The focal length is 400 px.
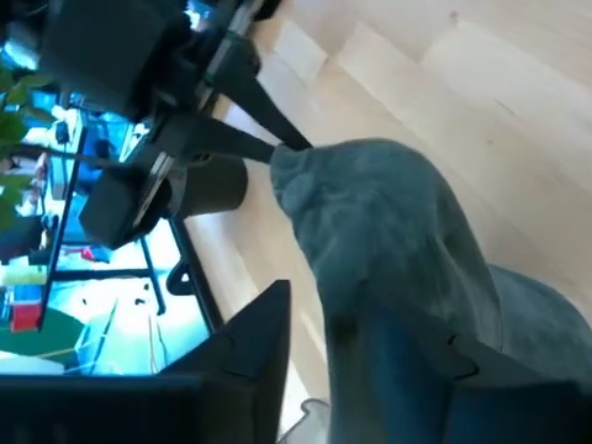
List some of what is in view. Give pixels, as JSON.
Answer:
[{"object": "cloth", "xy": [387, 234]}]

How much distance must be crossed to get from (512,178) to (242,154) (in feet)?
0.620

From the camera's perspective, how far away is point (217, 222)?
598mm

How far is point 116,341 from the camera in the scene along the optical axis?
3.359 meters

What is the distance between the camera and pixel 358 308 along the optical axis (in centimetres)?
10.9

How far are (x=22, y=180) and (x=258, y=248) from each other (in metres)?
0.263

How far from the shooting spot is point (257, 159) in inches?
9.27

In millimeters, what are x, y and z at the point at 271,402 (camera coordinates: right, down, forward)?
(-4, 32, 71)

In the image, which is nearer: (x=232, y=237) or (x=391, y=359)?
(x=391, y=359)

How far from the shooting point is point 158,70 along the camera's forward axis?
0.203 metres

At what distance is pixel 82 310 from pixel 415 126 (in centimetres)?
437.6

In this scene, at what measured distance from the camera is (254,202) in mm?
524

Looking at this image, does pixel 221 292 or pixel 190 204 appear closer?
pixel 190 204

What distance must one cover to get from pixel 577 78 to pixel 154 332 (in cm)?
292.3

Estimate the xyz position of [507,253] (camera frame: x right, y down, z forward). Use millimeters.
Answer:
(148, 22, 280)

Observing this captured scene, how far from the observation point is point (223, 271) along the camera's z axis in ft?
1.886

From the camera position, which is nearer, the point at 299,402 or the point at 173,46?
the point at 173,46

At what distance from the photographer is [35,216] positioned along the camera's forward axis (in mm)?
2147
